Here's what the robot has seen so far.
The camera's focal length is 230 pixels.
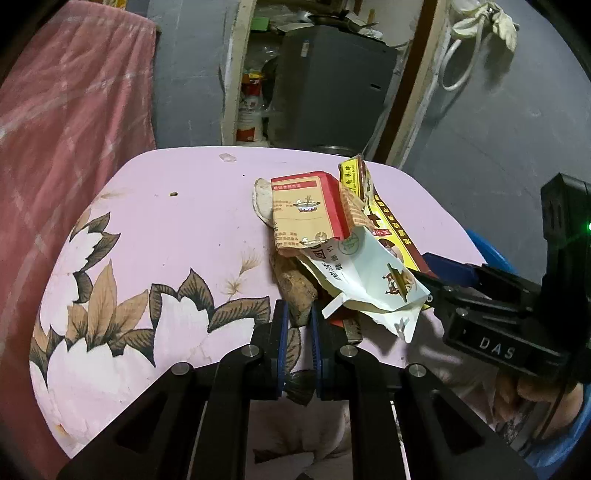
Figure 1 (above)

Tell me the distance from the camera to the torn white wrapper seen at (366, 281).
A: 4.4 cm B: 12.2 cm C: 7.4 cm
B

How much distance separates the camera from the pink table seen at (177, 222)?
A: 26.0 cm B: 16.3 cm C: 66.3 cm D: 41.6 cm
B

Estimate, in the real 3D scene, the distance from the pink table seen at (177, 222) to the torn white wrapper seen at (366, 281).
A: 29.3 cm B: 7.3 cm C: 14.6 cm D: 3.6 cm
C

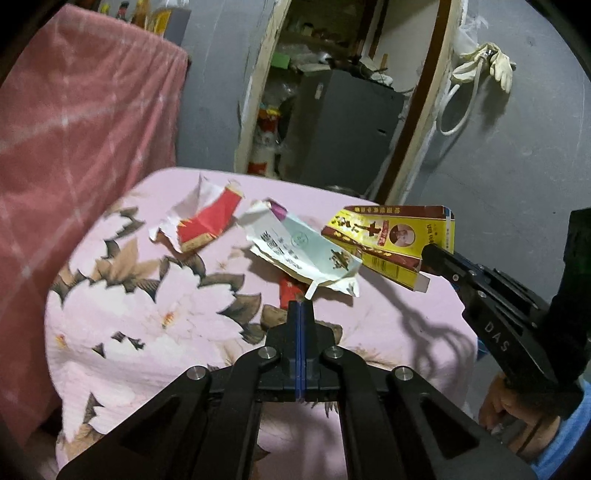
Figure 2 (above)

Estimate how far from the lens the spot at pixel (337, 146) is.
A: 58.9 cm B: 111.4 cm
B

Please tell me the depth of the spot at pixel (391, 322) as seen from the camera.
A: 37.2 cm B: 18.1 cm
B

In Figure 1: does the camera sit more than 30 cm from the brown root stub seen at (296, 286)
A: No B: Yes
A

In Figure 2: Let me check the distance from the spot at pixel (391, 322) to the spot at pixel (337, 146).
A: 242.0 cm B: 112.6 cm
B

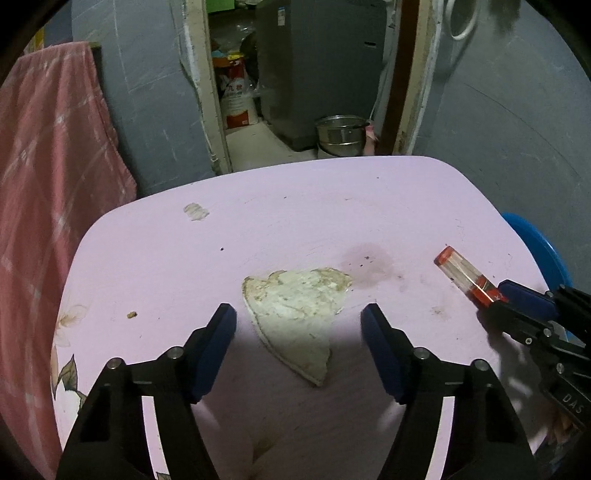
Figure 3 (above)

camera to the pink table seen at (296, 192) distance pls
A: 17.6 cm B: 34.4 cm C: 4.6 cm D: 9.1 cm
A

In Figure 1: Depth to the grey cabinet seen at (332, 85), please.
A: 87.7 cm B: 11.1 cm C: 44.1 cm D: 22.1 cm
A

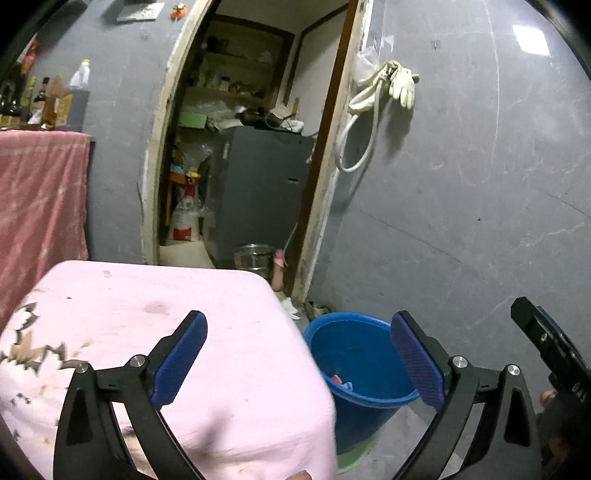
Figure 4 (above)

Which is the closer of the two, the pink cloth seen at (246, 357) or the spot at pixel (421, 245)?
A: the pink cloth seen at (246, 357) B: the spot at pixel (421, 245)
A

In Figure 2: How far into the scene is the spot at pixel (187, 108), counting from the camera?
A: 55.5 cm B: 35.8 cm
A

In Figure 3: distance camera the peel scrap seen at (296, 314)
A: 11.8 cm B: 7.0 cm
A

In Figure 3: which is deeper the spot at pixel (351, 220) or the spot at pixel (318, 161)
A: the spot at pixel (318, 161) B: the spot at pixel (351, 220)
A

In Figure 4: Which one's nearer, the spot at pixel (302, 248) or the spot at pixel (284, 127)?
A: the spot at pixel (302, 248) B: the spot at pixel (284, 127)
A

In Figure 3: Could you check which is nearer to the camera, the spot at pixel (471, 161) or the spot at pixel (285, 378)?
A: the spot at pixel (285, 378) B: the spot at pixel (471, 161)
A

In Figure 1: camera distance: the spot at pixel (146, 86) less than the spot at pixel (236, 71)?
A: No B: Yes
B

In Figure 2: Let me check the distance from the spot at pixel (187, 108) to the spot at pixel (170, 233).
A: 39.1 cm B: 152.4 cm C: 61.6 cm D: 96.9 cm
C

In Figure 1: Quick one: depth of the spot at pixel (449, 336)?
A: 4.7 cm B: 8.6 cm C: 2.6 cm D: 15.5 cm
B

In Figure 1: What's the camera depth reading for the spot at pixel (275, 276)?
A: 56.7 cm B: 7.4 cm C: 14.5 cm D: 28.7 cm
C

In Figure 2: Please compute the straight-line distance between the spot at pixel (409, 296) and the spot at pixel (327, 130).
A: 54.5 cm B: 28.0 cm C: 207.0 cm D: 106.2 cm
D

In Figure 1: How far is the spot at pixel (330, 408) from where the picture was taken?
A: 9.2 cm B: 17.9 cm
A

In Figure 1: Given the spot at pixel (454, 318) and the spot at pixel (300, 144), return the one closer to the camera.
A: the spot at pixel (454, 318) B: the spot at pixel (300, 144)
A

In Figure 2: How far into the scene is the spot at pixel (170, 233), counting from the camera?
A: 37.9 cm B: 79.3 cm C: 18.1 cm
C

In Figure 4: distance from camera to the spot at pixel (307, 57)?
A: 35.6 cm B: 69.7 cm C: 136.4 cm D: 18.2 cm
C

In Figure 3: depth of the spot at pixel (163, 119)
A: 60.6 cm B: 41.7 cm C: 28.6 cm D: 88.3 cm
B

